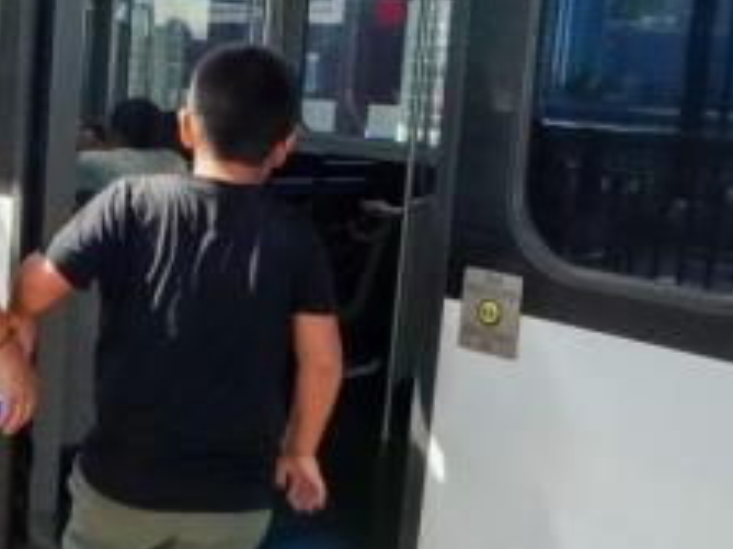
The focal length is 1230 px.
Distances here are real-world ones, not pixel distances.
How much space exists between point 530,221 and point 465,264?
127 mm

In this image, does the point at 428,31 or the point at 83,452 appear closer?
the point at 83,452

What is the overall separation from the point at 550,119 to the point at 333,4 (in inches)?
162

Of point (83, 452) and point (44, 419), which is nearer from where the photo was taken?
point (83, 452)

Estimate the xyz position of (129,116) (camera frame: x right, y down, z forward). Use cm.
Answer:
(-71, -48, 362)

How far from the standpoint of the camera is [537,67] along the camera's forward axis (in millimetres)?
1893

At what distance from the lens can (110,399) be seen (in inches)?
76.7

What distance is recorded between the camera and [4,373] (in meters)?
1.98

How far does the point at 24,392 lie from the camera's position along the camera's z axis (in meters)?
1.98

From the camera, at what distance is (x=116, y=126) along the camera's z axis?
3615 mm

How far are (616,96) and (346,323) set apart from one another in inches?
128

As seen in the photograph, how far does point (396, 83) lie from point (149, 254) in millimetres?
3871

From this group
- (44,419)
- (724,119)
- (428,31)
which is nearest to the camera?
(724,119)

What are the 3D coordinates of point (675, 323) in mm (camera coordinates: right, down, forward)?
(408, 64, 1772)

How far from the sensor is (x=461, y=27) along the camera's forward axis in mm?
1946

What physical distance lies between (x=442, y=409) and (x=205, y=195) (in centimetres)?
51

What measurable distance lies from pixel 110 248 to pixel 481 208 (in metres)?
0.58

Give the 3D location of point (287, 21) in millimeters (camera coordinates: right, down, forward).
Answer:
(-385, -1228, 5933)

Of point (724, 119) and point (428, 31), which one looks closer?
point (724, 119)

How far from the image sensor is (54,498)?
9.99 ft

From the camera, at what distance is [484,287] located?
1.95 meters

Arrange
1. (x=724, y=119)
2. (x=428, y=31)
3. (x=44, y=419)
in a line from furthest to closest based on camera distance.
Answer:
(x=428, y=31)
(x=44, y=419)
(x=724, y=119)

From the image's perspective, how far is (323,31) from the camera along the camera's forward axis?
5873mm
